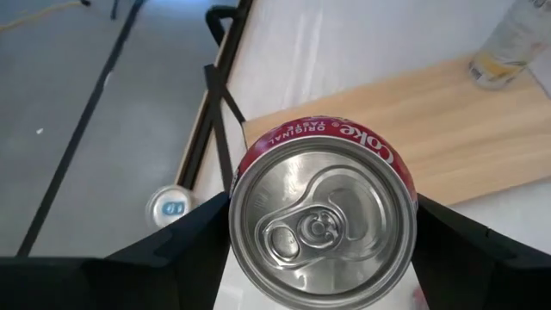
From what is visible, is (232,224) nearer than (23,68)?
Yes

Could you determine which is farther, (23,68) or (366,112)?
(23,68)

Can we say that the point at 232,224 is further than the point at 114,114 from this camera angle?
No

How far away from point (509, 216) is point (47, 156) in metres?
2.054

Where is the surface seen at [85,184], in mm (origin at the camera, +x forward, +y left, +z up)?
(1484, 1034, -144)

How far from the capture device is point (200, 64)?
1654 mm

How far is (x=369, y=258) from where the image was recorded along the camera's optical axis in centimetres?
7.6

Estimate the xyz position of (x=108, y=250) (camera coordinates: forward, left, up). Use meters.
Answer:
(1.321, 0.809, -0.441)

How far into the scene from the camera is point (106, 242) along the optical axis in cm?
134.0

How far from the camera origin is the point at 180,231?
73 mm

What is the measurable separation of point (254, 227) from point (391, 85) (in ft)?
1.242

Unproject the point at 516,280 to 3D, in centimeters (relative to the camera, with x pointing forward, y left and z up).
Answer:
(5.4, -4.6, -2.4)

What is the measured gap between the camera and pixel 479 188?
329 millimetres

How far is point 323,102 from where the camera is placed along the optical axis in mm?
403

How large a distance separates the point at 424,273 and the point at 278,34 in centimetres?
51.2

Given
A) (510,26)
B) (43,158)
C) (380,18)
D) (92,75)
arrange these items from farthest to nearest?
(92,75) > (43,158) > (380,18) > (510,26)

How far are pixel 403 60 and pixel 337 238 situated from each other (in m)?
0.463

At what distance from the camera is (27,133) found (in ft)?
5.544

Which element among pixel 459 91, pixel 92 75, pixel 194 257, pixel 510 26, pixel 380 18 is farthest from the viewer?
pixel 92 75

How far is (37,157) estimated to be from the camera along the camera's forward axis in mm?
1610

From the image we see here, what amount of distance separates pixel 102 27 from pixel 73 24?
25.8cm

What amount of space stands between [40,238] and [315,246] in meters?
1.856

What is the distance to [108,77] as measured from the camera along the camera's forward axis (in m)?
1.730
